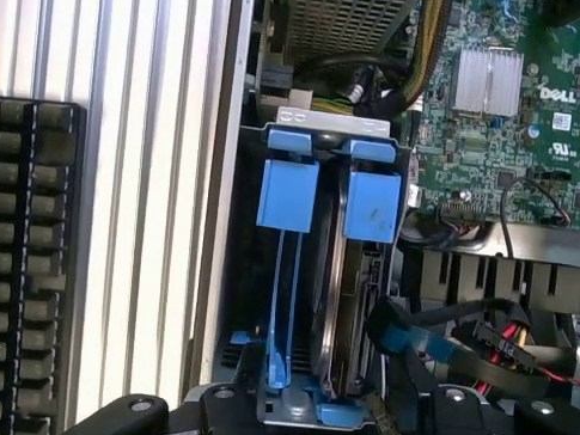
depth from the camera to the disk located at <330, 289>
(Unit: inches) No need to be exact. Around 8 inches.
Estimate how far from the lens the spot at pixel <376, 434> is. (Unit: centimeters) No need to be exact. Around 18 centimeters.
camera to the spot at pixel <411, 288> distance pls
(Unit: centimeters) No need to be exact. Around 26 centimeters.
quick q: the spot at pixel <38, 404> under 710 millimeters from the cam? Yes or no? Yes.
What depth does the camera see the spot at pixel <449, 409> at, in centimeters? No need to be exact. Around 10 centimeters.
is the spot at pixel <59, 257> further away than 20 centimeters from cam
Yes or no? Yes.
